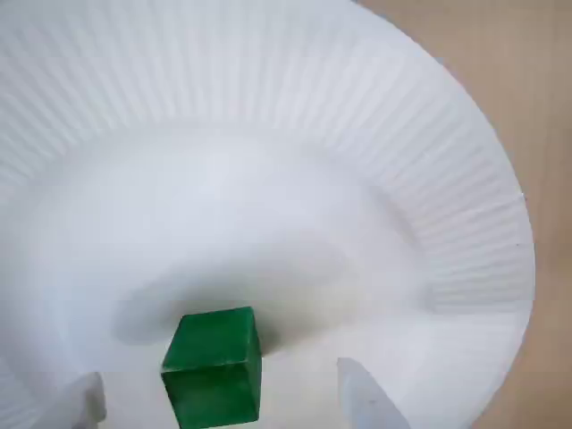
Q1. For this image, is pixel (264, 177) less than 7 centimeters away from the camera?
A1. nope

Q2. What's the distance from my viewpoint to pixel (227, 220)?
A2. about 9.1 centimeters

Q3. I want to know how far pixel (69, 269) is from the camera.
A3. about 9.4 centimeters

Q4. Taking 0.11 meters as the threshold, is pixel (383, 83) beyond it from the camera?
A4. nope

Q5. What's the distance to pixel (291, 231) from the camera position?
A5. about 9.3 centimeters

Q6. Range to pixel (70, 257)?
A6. about 9.2 centimeters

